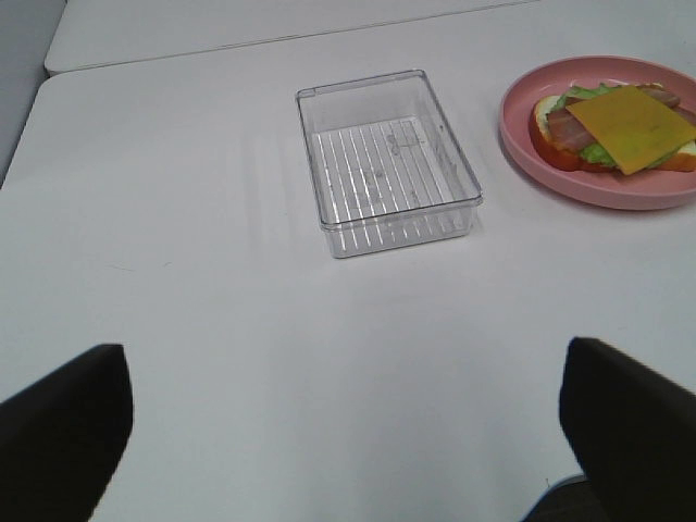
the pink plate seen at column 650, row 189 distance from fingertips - 449mm
